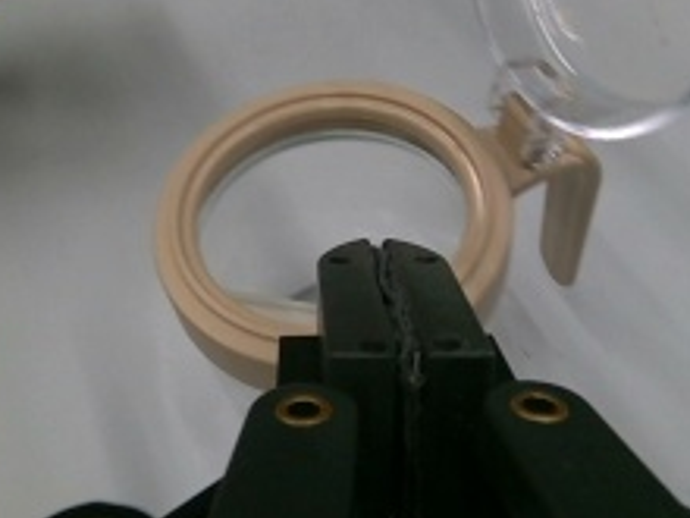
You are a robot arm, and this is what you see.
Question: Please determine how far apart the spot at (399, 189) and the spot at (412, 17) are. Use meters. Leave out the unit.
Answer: 0.104

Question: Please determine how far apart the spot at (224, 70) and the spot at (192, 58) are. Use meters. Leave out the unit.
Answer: 0.019

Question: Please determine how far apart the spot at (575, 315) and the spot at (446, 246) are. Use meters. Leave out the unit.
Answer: 0.051

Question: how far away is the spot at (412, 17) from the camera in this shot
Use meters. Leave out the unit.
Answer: 0.322

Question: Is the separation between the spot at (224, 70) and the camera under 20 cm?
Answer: no

